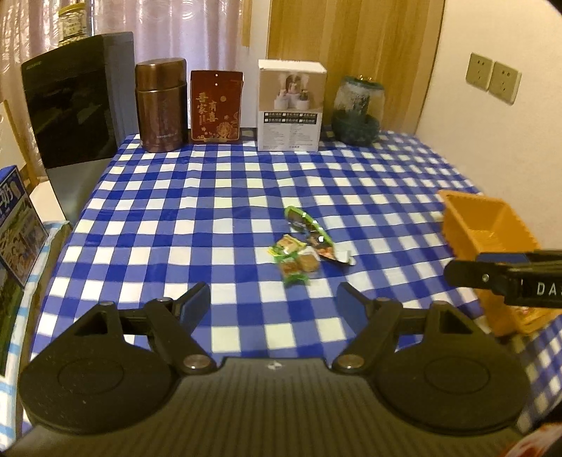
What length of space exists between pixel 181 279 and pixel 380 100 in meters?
0.565

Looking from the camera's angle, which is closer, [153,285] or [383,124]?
[153,285]

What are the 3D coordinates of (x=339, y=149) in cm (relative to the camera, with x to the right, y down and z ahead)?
(15.6, -17.0, 58.4)

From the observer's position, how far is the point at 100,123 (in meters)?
0.602

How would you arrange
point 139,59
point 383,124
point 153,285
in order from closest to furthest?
point 153,285
point 383,124
point 139,59

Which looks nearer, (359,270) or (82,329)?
(82,329)

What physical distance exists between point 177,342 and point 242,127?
0.634m

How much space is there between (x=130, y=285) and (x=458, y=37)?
92.1cm

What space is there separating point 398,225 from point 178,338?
15.84 inches

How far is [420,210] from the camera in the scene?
43.2 cm

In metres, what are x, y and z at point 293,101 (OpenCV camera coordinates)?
(0.041, -0.239, 0.482)

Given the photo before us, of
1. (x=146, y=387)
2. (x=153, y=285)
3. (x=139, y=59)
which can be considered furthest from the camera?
(x=139, y=59)

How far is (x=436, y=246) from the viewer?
0.362 m

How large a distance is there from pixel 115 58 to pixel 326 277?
0.788 metres

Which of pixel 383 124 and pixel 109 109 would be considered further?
pixel 383 124

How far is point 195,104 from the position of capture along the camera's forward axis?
487 mm

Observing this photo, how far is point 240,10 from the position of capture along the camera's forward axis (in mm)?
1012

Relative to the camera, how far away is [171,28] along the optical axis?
1.021m

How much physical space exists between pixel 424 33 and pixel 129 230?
86.5 centimetres

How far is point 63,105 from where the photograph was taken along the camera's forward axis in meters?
0.522

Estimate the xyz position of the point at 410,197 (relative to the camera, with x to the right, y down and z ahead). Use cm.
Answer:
(26.9, -4.8, 46.1)

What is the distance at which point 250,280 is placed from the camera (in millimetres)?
301

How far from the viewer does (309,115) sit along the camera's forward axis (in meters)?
0.504
